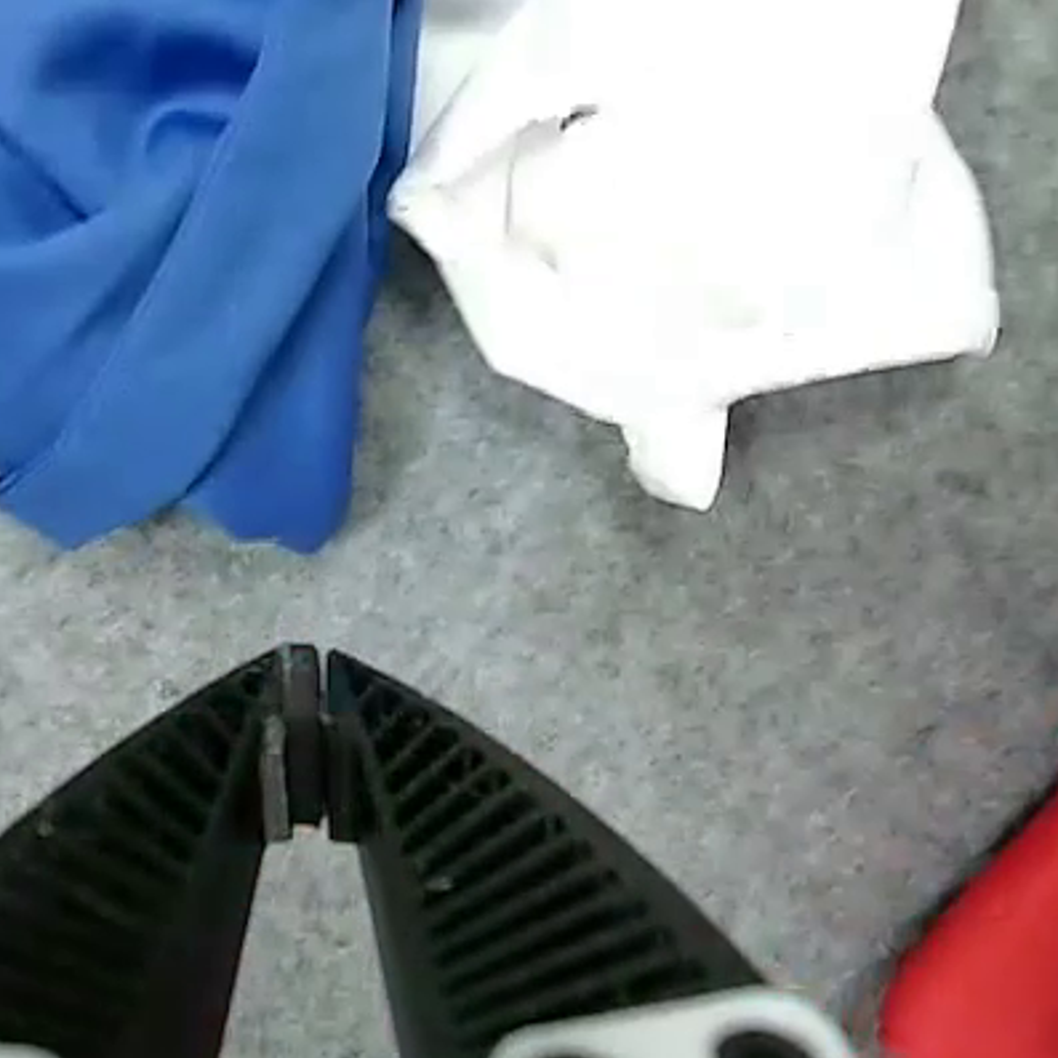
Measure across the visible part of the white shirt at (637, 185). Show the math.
Physical span ≈ 10.6 cm
Opposite edges: (398, 185), (976, 185)
Span in pixels = 976 - 398 = 578 px
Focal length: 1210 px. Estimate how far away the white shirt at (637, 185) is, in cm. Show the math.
Distance = focal length · physical span / span in pixels = 1210 · 10.6 / 578 = 22.2 cm
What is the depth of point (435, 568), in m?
0.252
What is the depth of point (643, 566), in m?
0.252
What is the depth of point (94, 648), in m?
0.256
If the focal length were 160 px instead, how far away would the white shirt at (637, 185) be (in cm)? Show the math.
Distance = focal length · physical span / span in pixels = 160 · 10.6 / 578 = 2.9 cm
